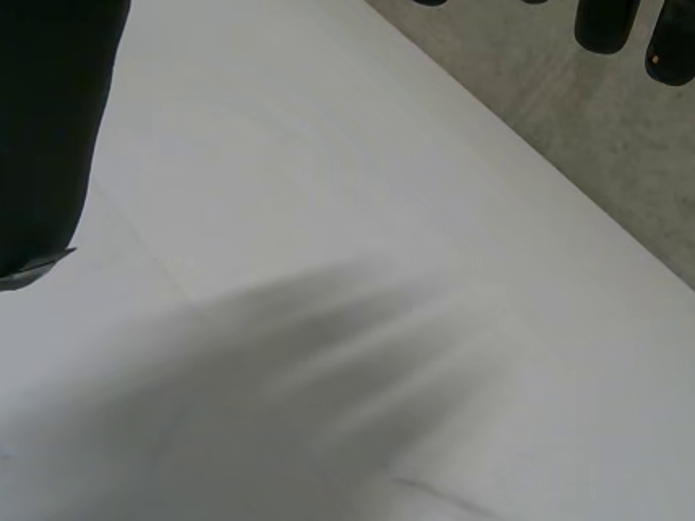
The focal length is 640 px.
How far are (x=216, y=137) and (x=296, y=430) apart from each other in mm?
171

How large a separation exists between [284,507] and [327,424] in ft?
0.123

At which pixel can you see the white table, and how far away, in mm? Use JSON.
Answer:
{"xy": [301, 476], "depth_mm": 207}

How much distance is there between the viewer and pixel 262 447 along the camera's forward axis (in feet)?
0.681

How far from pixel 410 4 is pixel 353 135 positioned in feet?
1.365

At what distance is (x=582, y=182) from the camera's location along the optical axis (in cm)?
67.6

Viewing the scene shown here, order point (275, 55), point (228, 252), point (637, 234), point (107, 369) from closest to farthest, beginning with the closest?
1. point (107, 369)
2. point (228, 252)
3. point (275, 55)
4. point (637, 234)

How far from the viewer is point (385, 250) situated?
0.336 m

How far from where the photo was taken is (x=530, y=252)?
44.2 centimetres

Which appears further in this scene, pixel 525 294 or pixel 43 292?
pixel 525 294

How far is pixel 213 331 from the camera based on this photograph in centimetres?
23.2

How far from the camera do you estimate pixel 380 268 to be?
1.050 ft

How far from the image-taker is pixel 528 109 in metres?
0.698

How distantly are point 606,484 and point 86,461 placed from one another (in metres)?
0.221

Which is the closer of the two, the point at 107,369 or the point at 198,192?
the point at 107,369

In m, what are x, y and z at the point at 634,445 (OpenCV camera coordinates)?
(0.148, 0.096, 0.323)

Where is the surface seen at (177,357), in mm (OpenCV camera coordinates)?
(-55, 31, 216)

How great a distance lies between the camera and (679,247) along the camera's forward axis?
628mm
